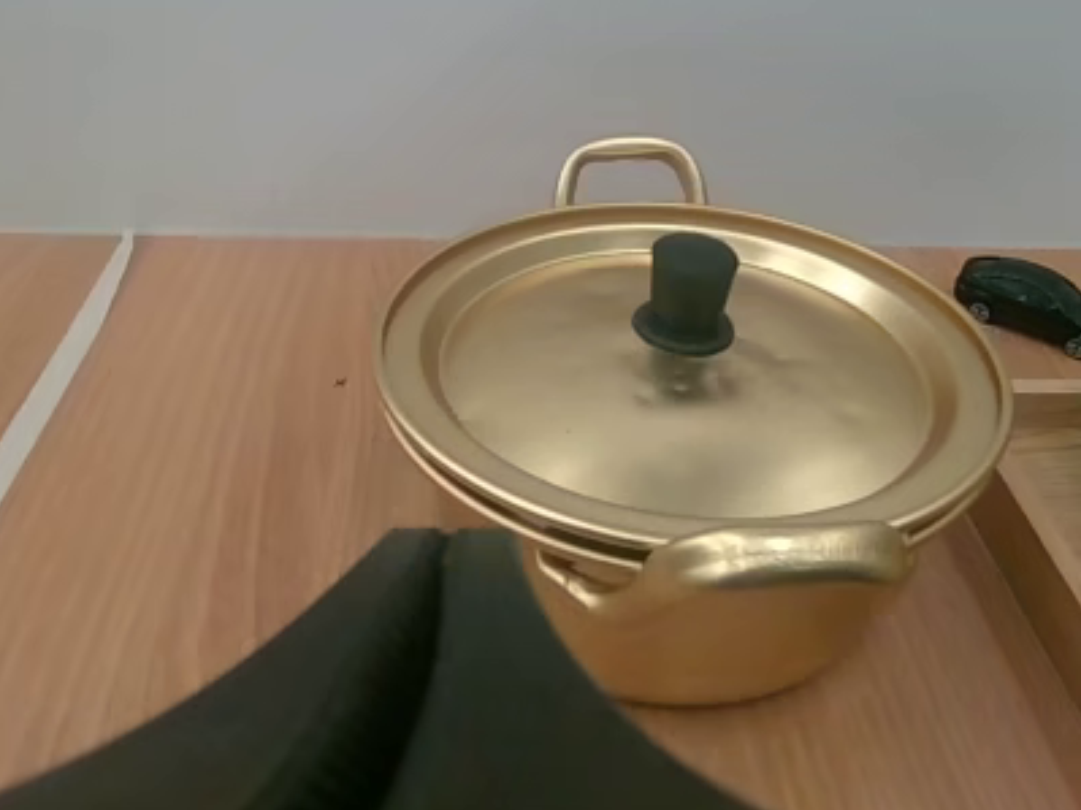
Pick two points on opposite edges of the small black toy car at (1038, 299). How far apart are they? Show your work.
Real span ≈ 2.7 cm
Opposite edges: (1026, 332), (1050, 272)
Span in pixels = sqrt((1050 - 1026)^2 + (332 - 272)^2) = 65 px
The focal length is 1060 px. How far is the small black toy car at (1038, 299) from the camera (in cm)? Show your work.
Distance = focal length * real span / span in pixels = 1060 * 2.7 / 65 = 44.0 cm
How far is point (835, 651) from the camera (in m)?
0.272
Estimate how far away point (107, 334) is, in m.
0.412
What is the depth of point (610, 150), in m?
0.367
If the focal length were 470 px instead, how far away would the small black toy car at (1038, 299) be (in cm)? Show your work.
Distance = focal length * real span / span in pixels = 470 * 2.7 / 65 = 19.5 cm
